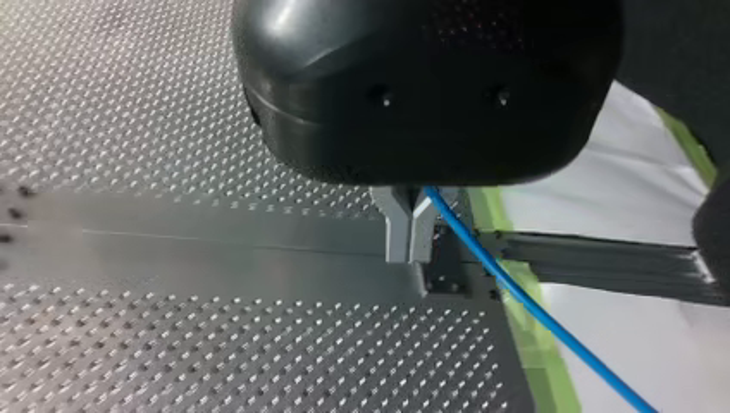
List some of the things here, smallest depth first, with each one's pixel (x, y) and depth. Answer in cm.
1. perforated metal plate: [155, 255]; 52.5 cm
2. green tape: [548, 376]; 55.0 cm
3. white paper sheet: [674, 353]; 59.8 cm
4. white paper sheet: [632, 179]; 78.3 cm
5. green tape: [699, 157]; 86.5 cm

